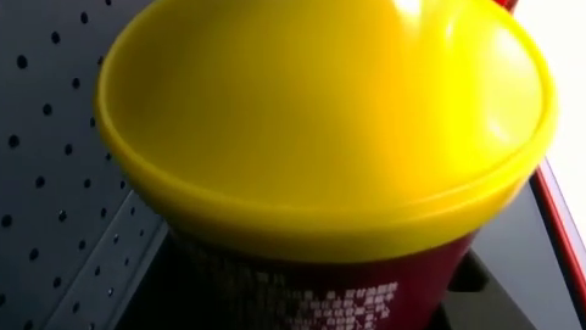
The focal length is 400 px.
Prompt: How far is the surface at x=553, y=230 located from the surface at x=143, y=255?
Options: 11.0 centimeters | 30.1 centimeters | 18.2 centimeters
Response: 30.1 centimeters

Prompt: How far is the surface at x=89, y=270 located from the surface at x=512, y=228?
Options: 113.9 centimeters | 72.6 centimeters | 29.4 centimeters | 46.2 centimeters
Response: 29.4 centimeters

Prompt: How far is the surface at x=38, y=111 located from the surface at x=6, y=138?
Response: 2.4 centimeters

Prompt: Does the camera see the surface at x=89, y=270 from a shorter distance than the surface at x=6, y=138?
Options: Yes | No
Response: No

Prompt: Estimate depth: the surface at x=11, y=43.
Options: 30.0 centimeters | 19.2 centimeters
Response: 19.2 centimeters

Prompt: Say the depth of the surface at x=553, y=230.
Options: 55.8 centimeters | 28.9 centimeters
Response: 28.9 centimeters

